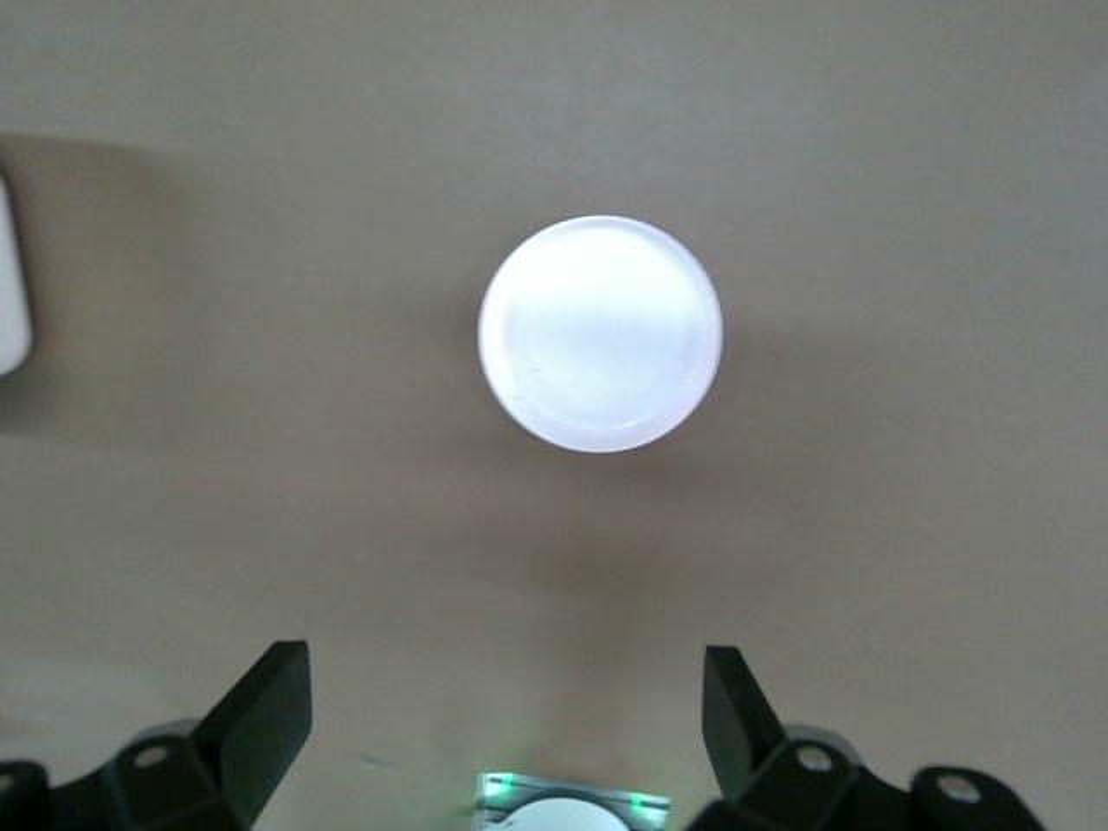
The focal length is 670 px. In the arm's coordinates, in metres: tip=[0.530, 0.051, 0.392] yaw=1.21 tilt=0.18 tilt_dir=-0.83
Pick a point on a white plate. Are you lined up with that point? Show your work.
White plate: at (601, 334)
Going straight down, the gripper lands at: (579, 358)
Gap right in the image ≈ 0.018 m
Gap up in the image ≈ 0.018 m
Image right, in the arm's axes = (cos(yaw), sin(yaw)) = (cos(1.21), sin(1.21)) = (0.353, 0.936)
Image up, in the arm's axes = (-sin(yaw), cos(yaw)) = (-0.936, 0.353)
Move = gap right × image right + gap up × image up = 0.018 × (0.353, 0.936) + 0.018 × (-0.936, 0.353) = (-0.010, 0.023) m
Target = tip + move = (0.530, 0.051) + (-0.010, 0.023) = (0.520, 0.074) m
Distance to move = √((-0.010)² + 0.023²) = 0.025 m
Lined up (within 0.02 m)? 0.025 ≥ 0.02, so no
